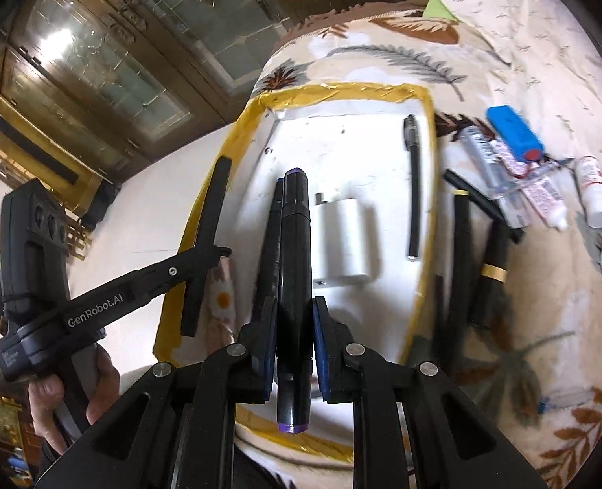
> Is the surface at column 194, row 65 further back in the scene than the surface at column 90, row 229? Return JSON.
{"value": false}
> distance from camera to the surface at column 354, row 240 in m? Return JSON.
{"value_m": 0.157}
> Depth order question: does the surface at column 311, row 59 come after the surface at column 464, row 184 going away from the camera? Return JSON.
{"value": true}
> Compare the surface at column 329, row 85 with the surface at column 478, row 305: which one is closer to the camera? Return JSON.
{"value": "surface at column 478, row 305"}
